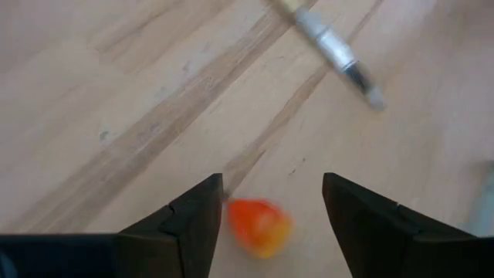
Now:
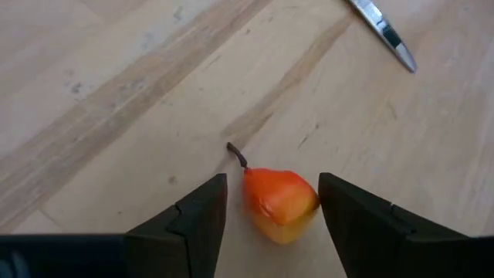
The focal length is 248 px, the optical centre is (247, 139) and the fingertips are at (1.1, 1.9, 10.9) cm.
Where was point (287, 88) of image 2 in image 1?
[278, 127]
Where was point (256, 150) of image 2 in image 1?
[253, 181]
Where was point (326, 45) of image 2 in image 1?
[309, 90]
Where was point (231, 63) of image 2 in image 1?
[232, 107]
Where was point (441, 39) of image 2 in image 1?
[405, 80]
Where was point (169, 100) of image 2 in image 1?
[181, 140]
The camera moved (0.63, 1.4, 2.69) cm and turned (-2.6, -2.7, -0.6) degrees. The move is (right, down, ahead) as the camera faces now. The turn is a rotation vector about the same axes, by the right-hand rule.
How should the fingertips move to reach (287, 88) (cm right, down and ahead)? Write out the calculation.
Match in image 1: (278, 127)
Lens distortion: small
With the camera's turn undone = (278, 127) rotated by (2.6, 2.7, 0.6) degrees = (290, 116)
Disparity in y = 116 - 88 = 28 px
Pixels from centre = 116 - 139 = -23 px
Depth = (focal length * move down - pixels from centre * move ahead) / disparity = (248 * 1.4 - (-23) * 2.69) / 28 = (347.2 - (-61.87)) / 28 = 409.07 / 28 = 14.6 cm
Right of the camera = (x - centre x) * depth / focal length = (287 - 247) * 14.6 / 248 = 2.4 cm
Down from the camera = (y - centre y) * depth / focal length = (88 - 139) * 14.6 / 248 = -3.0 cm
Offset = (right, down, depth) - fingertips = (2.4, -3.0, 14.6) - (1.1, 1.9, 10.9) = (1.3, -4.9, 3.7) cm
Would closing now pinch that exact spot? no
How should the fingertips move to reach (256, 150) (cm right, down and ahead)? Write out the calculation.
Match in image 1: (253, 181)
Lens distortion: small
With the camera's turn undone = (253, 181) rotated by (2.6, 2.7, 0.6) degrees = (264, 170)
Disparity in y = 170 - 150 = 20 px
Pixels from centre = 170 - 139 = 31 px
Depth = (focal length * move down - pixels from centre * move ahead) / disparity = (248 * 1.4 - 31 * 2.69) / 20 = (347.2 - 83.39) / 20 = 263.81 / 20 = 13.2 cm
Right of the camera = (x - centre x) * depth / focal length = (256 - 247) * 13.2 / 248 = 0.5 cm
Down from the camera = (y - centre y) * depth / focal length = (150 - 139) * 13.2 / 248 = 0.6 cm
Offset = (right, down, depth) - fingertips = (0.5, 0.6, 13.2) - (1.1, 1.9, 10.9) = (-0.6, -1.3, 2.3) cm
Would closing now pinch that exact spot? no
